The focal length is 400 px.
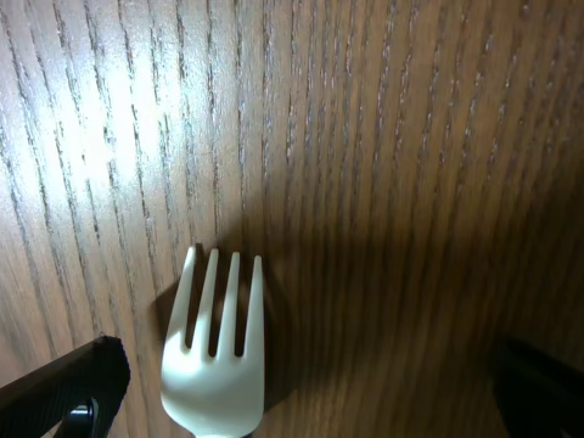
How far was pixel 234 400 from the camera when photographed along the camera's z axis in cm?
9.3

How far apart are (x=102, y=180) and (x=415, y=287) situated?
3.03 inches

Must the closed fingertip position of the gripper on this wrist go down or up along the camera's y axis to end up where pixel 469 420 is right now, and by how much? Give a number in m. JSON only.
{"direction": "down", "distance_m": 0.022}

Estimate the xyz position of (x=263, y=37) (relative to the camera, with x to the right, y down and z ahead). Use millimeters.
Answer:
(-5, -35, 76)

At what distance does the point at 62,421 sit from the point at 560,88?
0.12 metres

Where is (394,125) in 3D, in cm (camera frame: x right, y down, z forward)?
(2.1, -1.9, 7.9)

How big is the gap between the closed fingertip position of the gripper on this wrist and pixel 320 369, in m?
0.01

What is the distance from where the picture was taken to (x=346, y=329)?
0.10m

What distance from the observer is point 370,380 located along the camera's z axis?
0.10 metres

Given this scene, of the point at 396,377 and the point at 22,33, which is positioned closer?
the point at 22,33

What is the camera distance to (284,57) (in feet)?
0.25

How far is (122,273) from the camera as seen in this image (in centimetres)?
10.2

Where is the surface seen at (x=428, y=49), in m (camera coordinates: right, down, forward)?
(0.025, -0.032, 0.072)

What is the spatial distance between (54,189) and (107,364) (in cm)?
4.3

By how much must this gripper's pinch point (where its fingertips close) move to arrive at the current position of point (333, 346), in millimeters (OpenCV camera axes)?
(9, -1, 7)

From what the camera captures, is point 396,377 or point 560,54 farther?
point 396,377

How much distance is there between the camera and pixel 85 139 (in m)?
0.09

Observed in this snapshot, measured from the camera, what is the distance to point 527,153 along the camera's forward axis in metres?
0.08

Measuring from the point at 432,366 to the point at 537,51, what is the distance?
2.99 inches

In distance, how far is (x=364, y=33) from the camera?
7.3 cm

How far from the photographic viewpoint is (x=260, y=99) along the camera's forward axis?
8.0cm

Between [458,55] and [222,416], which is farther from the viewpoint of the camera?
[222,416]

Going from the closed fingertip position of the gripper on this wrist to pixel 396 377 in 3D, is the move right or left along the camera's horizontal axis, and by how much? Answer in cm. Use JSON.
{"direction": "right", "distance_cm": 2.5}

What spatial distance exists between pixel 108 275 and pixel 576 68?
0.11 m
